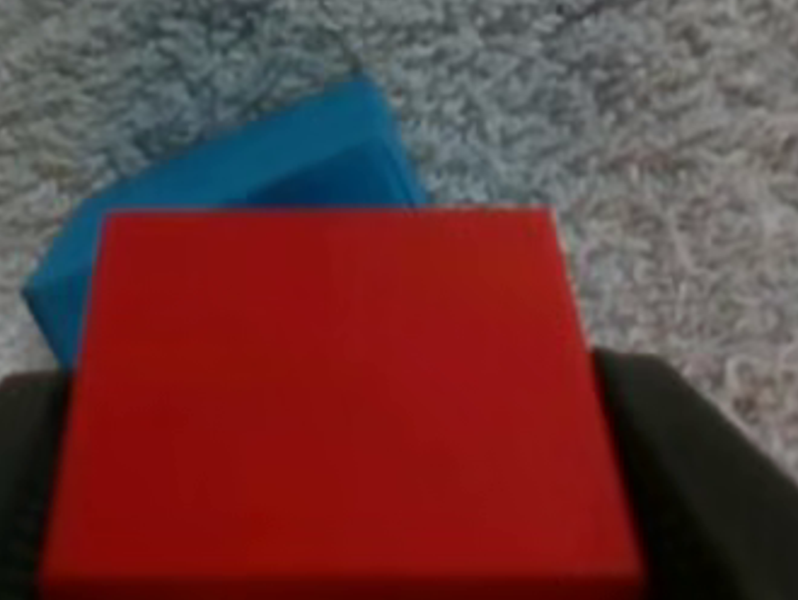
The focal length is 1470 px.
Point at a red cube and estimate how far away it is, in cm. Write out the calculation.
Location: (339, 443)
Opposite edges: (66, 436), (608, 436)
Apparent span = 608 - 66 = 542 px
Physical span ≈ 3.8 cm
Depth = focal length × physical span / apparent span = 1470 × 3.8 / 542 = 10.3 cm
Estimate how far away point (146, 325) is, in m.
0.11
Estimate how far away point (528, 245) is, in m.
0.12
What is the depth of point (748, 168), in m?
0.17
